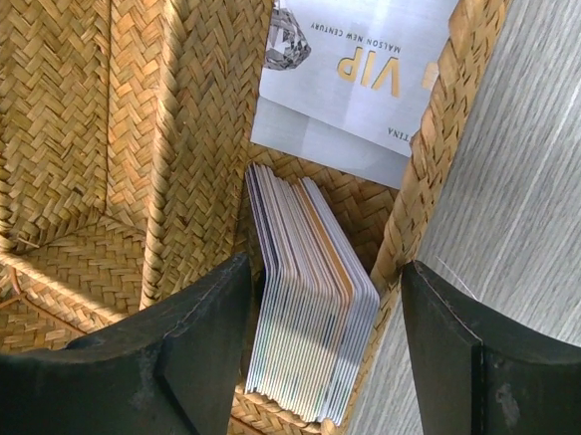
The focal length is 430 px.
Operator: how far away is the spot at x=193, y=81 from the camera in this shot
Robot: Approximately 5.8 in
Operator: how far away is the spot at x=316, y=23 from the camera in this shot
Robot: Approximately 6.4 in
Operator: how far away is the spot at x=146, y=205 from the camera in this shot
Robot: Approximately 9.5 in
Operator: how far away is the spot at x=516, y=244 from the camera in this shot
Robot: Approximately 6.4 in
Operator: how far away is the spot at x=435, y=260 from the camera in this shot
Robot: Approximately 7.1 in
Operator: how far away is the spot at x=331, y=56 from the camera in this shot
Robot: Approximately 6.4 in
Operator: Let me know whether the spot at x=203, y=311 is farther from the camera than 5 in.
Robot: No
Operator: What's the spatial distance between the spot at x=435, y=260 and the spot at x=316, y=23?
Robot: Approximately 4.2 in
